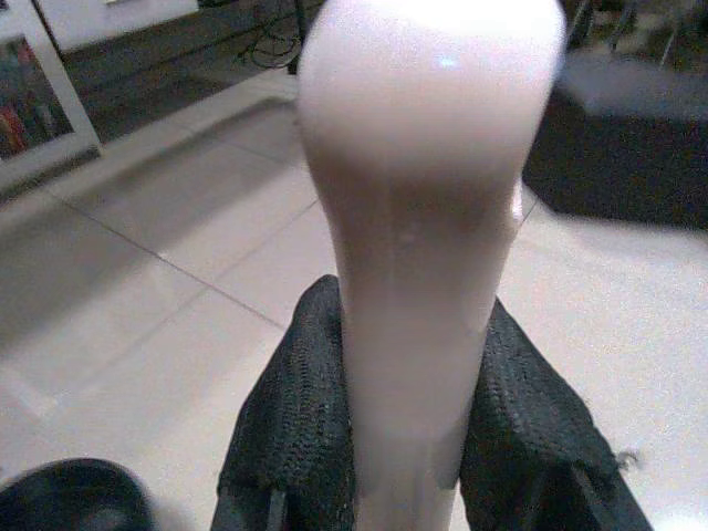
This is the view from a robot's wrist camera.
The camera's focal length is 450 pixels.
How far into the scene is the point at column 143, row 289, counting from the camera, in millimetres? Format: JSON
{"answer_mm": 1006}
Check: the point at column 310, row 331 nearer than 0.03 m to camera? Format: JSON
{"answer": false}
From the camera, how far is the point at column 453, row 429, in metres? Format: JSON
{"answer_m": 0.066}
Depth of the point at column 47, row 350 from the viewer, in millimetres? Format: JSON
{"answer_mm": 904}
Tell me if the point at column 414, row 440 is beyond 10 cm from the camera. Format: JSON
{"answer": false}
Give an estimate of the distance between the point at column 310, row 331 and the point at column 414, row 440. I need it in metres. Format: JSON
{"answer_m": 0.022}
